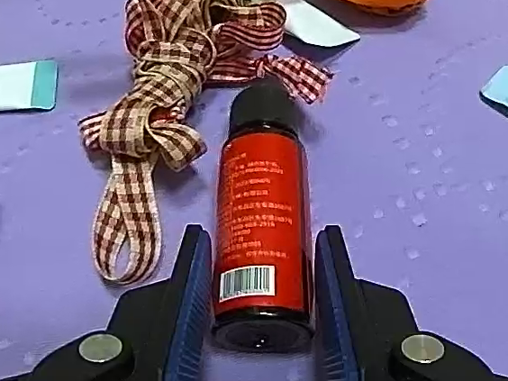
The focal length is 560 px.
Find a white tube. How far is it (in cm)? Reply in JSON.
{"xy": [316, 22], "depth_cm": 19.5}
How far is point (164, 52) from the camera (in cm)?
16.4
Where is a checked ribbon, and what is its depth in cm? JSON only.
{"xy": [172, 65], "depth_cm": 16.2}
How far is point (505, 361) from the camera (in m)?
0.120
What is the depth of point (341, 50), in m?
0.195
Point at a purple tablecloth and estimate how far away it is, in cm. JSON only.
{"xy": [489, 292], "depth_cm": 13.3}
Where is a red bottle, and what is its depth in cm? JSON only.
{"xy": [260, 209], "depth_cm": 12.6}
